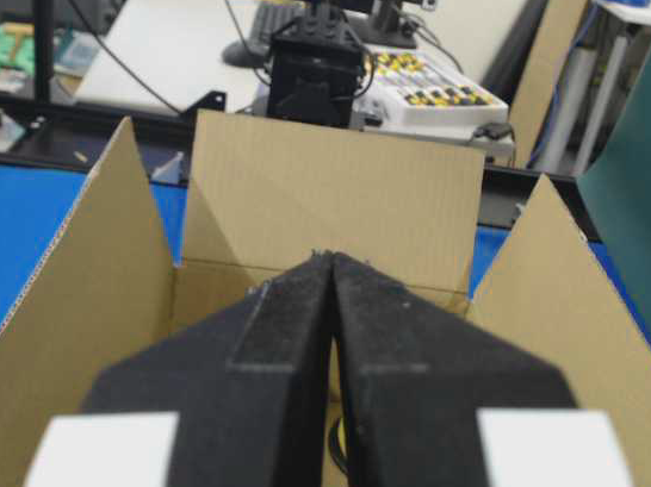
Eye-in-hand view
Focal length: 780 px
What is the distance between the camera and the spot at 237,320?
Options: 8 inches | 3 inches | 4 inches
Answer:
4 inches
Can you see whether the spot at 261,163 or the spot at 130,450 is farther from the camera?
Options: the spot at 261,163 | the spot at 130,450
Answer:
the spot at 261,163
Any idea how far the spot at 261,163 is from the spot at 235,308?
Options: 15 inches | 8 inches
Answer:
15 inches
Quick one: depth of the spot at 482,400?
Options: 3 inches | 6 inches
Answer:
3 inches
If I'm looking through this camera, how far away is the spot at 522,424?
Options: 3 inches | 7 inches | 1 inch | 2 inches
Answer:
3 inches
Between the spot at 522,424 and the spot at 237,320, what's the distance?
Options: 3 inches | 2 inches
Answer:
2 inches
What's the depth of the spot at 235,308 in this frame?
Options: 5 inches | 1 inch | 10 inches | 2 inches
Answer:
5 inches
how far is the spot at 130,450 from the spot at 568,26 in real life
Options: 128 inches | 25 inches | 74 inches | 43 inches
Answer:
128 inches
